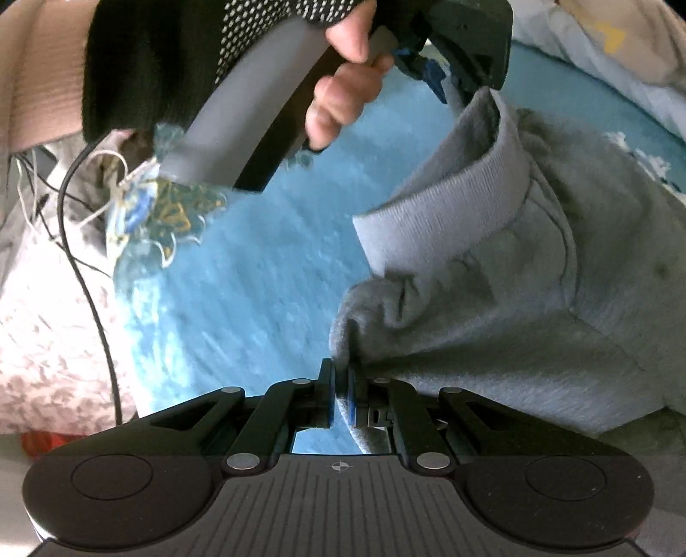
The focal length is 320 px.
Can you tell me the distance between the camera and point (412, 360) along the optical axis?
0.144m

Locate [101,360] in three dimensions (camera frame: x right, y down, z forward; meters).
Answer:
(-0.474, 0.133, 0.499)

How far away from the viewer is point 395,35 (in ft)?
0.411

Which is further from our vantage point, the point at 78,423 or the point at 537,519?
the point at 78,423

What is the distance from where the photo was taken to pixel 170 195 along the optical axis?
1.093ft

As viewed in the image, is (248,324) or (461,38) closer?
(461,38)

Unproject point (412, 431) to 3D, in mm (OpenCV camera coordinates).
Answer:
(16, 32, 68)

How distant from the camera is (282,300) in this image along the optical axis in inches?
9.13

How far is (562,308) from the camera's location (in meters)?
0.159

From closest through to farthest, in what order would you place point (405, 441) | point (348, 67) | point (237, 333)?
1. point (405, 441)
2. point (348, 67)
3. point (237, 333)

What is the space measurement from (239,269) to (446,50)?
0.222 metres

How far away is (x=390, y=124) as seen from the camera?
0.282 meters

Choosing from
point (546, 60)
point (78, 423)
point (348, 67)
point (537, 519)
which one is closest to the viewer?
point (537, 519)

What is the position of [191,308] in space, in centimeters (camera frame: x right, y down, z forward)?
(-12.6, 1.2, 25.4)

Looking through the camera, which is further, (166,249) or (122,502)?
(166,249)

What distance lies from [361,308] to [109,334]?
1.780 ft

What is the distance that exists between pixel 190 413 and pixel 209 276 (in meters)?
0.206

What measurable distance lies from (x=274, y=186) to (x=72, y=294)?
387 millimetres

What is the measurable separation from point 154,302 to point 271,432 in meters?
0.261

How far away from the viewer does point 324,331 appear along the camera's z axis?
0.699 feet

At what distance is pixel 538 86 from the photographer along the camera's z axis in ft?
0.839

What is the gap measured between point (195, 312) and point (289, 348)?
0.315 ft

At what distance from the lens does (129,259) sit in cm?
31.2
